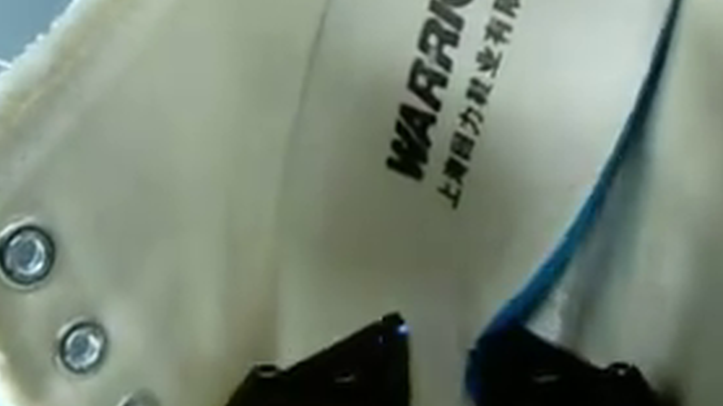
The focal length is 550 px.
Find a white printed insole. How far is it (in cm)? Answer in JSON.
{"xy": [485, 61], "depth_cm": 8.9}
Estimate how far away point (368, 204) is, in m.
0.099
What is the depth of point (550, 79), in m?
0.086
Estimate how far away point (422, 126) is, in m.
0.094
